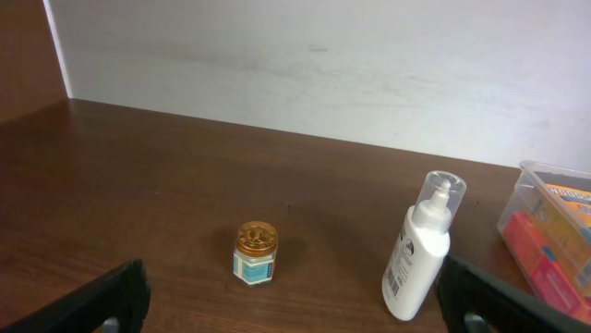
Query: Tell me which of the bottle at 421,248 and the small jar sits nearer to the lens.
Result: the bottle
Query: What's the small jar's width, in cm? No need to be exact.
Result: ~4 cm
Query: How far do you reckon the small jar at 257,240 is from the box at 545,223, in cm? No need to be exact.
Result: ~32 cm
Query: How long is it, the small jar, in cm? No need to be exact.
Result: ~6 cm
